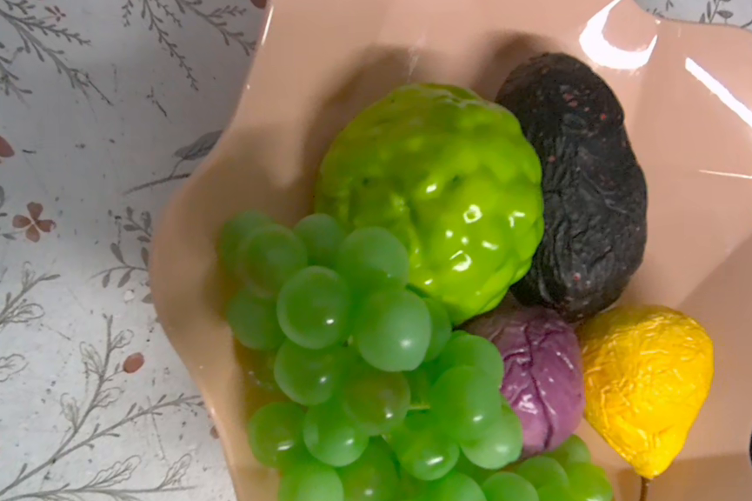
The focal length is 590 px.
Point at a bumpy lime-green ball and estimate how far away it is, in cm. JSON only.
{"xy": [437, 197], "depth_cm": 16.5}
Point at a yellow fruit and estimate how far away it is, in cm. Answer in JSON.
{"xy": [643, 388], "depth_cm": 21.1}
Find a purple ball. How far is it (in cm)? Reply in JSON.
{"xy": [539, 388], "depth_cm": 19.6}
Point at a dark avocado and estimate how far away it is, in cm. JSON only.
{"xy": [581, 179], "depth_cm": 20.2}
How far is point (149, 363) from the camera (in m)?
0.214
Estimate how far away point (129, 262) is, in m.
0.212
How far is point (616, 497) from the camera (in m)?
0.242
